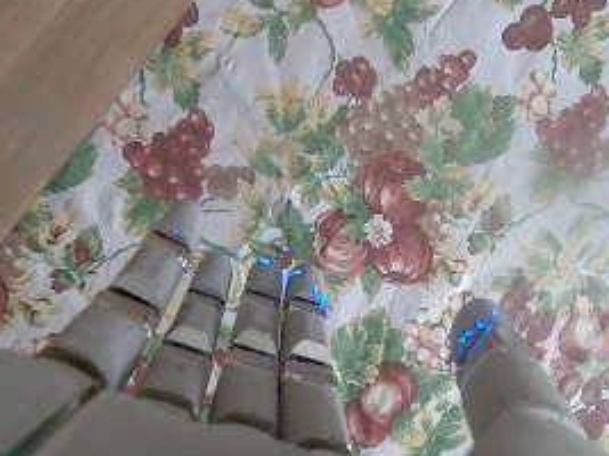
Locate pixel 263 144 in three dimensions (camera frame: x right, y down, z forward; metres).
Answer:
(-0.040, -0.073, 0.523)

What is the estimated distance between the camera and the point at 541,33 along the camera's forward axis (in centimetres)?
55.5

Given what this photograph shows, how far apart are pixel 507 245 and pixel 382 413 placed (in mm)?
215

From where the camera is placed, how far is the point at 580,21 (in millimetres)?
559

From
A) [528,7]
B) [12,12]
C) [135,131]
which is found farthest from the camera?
[528,7]

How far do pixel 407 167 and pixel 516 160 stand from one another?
0.392ft

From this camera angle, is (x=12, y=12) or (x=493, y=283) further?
(x=493, y=283)

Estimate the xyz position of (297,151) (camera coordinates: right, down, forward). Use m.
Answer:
(-0.006, -0.067, 0.526)

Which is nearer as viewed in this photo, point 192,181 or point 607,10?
point 192,181

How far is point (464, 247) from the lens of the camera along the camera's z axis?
541 millimetres

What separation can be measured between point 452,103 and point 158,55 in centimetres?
29.5

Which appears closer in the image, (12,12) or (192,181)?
(12,12)

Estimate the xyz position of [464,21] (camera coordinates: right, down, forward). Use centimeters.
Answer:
(16.4, -19.0, 54.8)

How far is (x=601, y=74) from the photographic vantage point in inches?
22.00

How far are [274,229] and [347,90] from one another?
0.486 ft

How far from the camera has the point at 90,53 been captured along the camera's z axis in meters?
0.405

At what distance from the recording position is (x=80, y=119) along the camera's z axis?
0.461 meters

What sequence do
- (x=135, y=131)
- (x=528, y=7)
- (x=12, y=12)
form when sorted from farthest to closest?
1. (x=528, y=7)
2. (x=135, y=131)
3. (x=12, y=12)

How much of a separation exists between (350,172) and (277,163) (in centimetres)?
7.5

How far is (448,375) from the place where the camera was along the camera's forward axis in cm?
53.7

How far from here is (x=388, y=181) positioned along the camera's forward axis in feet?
1.752

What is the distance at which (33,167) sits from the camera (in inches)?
17.35

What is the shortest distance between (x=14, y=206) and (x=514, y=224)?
1.584ft
